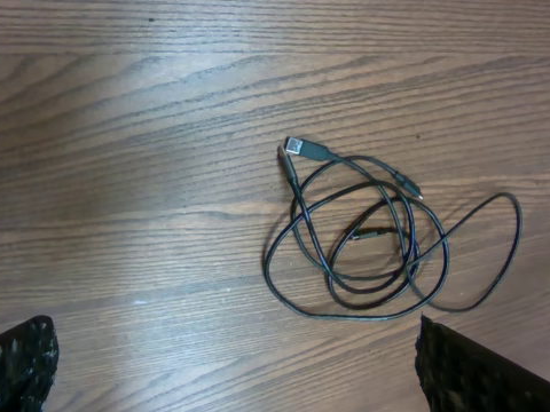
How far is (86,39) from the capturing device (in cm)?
24.9

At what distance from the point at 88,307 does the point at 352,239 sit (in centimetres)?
25.1

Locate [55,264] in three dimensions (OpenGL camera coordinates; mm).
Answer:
(-176, -47, -283)

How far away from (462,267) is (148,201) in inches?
14.03

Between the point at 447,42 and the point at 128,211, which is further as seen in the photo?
the point at 447,42

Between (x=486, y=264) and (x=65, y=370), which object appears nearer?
(x=65, y=370)

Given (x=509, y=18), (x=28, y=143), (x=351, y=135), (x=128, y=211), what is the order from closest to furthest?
(x=28, y=143) → (x=128, y=211) → (x=351, y=135) → (x=509, y=18)

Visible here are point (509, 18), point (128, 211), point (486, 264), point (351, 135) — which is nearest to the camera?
point (128, 211)

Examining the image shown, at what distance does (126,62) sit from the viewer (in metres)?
0.262

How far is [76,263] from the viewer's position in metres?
0.288

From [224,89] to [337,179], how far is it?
0.132m

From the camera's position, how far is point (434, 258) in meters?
0.424

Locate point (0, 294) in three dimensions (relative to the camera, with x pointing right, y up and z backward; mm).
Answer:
(-216, -70, -273)

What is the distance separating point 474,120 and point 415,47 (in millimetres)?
104

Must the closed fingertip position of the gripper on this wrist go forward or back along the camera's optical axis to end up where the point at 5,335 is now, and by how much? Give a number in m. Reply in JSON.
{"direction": "back", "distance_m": 0.022}

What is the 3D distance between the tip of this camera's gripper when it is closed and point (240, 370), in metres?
0.312

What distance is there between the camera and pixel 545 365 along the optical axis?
0.561 metres

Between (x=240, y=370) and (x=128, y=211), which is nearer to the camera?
(x=128, y=211)

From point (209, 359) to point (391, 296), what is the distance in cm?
20.5

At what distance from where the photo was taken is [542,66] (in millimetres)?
399

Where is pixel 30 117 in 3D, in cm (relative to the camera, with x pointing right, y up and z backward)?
(-17.4, 6.3, -24.9)

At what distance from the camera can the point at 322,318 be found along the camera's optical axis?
0.391 meters

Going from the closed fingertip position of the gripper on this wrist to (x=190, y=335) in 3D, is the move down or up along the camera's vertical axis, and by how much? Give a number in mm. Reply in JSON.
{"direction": "down", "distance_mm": 89}

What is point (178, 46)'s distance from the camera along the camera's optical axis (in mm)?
271

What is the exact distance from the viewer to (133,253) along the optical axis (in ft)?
0.994

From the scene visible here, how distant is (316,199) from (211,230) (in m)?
0.102

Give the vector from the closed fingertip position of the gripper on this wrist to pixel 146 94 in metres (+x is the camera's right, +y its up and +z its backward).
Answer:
(-0.088, 0.118, -0.178)
